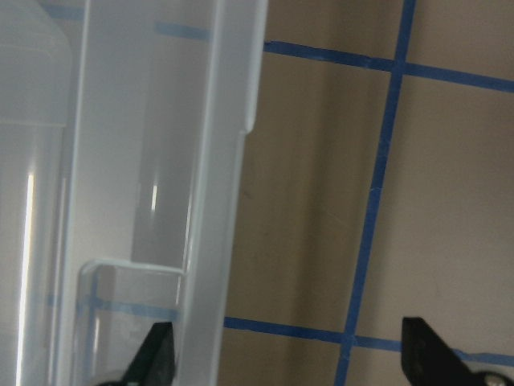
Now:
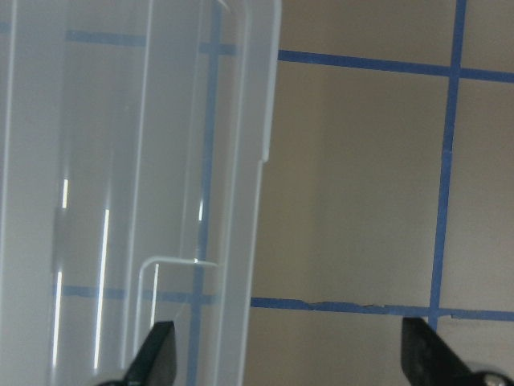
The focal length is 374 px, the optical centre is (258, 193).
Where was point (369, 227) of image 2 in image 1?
out of view
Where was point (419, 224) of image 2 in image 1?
out of view
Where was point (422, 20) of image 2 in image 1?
out of view
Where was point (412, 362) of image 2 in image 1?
on the gripper
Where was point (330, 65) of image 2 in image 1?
out of view
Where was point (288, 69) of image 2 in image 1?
[478, 96]
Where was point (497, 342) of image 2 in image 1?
out of view
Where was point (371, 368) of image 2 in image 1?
out of view
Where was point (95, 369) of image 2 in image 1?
out of view
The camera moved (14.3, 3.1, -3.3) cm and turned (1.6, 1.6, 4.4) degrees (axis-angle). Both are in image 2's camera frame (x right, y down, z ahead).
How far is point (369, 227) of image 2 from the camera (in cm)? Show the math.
Match in image 1: out of view, so can't triangulate
Estimated depth ≈ 37.2 cm
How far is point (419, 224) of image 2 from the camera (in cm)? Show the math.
Match in image 1: out of view, so can't triangulate
Estimated depth ≈ 37.5 cm
